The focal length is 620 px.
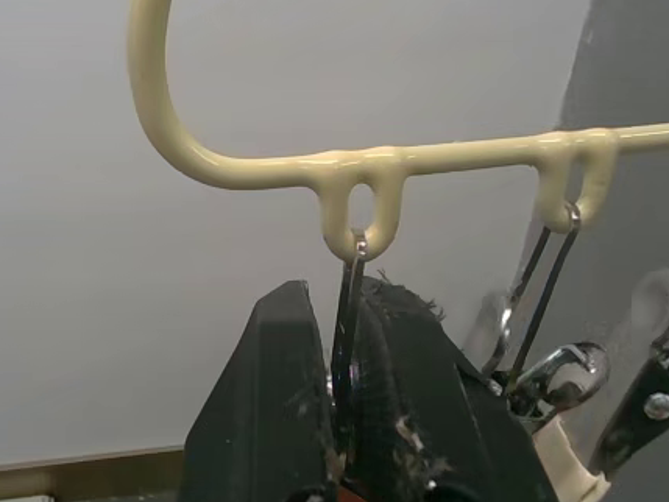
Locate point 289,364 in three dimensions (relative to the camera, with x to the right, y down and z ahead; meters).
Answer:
(-0.006, 0.014, 0.074)

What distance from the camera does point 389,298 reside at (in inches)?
3.43

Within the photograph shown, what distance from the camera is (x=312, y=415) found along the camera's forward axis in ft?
0.221

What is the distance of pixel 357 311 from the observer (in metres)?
0.088

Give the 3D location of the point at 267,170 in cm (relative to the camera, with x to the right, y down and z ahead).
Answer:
(-1.0, -1.2, 9.0)

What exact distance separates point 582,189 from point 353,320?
55 mm

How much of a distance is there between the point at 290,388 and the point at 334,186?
36mm

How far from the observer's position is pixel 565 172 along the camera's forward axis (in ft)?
0.362

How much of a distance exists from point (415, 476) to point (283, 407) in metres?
0.016

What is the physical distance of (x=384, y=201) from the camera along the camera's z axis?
9.9 centimetres

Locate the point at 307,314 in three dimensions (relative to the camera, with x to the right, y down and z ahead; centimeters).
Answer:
(-0.4, 0.8, 8.4)

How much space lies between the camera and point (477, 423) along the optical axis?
0.223 feet

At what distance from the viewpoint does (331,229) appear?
0.323 ft

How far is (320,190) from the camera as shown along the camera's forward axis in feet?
0.310

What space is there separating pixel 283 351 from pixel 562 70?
0.949 meters

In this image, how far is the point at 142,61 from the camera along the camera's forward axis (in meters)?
0.074
